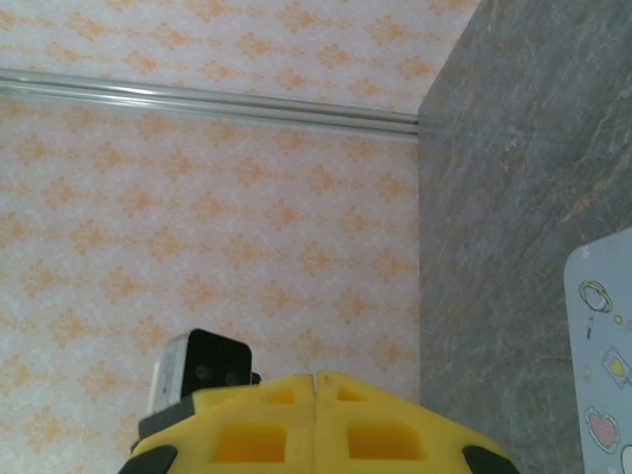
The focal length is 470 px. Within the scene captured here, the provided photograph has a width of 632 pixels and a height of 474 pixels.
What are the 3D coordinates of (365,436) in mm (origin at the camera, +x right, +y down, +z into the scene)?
(8, 31, 73)

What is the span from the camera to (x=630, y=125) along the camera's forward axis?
0.291m

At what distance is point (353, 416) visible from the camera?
0.240ft

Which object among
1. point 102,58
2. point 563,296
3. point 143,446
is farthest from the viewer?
point 102,58

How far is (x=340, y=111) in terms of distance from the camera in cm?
82.0

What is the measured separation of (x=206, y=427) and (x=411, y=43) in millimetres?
675

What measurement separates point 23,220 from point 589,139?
31.01 inches

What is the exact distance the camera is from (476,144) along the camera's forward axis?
20.78 inches

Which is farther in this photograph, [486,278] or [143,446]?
[486,278]

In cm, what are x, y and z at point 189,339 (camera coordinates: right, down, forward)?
(-6.4, 5.1, 23.7)

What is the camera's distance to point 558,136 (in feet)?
1.205

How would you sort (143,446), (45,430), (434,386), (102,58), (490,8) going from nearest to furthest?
(143,446) < (490,8) < (434,386) < (45,430) < (102,58)

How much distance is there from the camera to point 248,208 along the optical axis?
0.785m

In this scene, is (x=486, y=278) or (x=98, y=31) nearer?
(x=486, y=278)

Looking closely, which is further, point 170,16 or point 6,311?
point 6,311

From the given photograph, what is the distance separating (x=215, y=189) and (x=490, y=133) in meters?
0.465

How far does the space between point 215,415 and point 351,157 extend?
30.67 inches

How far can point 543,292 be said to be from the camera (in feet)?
1.224

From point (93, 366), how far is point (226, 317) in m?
0.205

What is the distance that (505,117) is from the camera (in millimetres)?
462

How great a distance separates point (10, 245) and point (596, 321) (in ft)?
2.638

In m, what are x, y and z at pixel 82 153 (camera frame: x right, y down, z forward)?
(-0.397, -0.142, 0.783)

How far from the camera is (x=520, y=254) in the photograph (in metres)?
0.413
